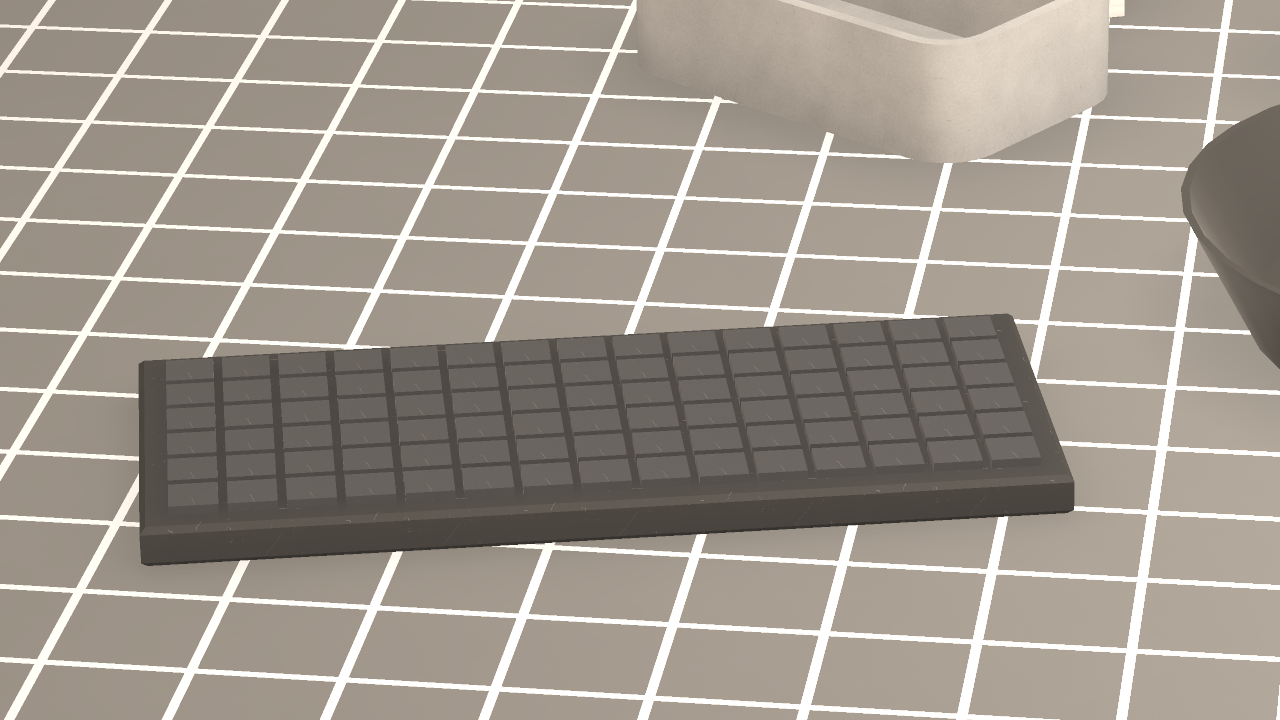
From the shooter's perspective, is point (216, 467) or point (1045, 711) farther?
point (216, 467)

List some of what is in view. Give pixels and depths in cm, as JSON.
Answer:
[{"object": "keyboard", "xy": [592, 439], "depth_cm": 169.8}]

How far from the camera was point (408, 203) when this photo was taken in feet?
6.30

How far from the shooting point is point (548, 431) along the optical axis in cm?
170.4

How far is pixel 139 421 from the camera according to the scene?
5.668 feet

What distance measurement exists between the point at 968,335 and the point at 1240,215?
0.13 meters

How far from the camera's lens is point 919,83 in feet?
6.35

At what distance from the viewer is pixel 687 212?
1908 mm

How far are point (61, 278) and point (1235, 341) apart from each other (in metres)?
0.42

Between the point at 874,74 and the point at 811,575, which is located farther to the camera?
the point at 874,74

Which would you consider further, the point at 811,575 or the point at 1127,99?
the point at 1127,99

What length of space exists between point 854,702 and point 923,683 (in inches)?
0.95

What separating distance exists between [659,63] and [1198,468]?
0.39 m

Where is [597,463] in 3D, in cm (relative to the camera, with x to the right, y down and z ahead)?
(-1.4, 3.4, 168.1)

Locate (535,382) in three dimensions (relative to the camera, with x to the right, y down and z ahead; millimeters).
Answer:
(-35, 8, 1738)

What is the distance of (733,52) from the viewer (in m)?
2.00

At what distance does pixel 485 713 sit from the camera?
156.7 cm

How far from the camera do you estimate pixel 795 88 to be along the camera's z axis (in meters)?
1.98
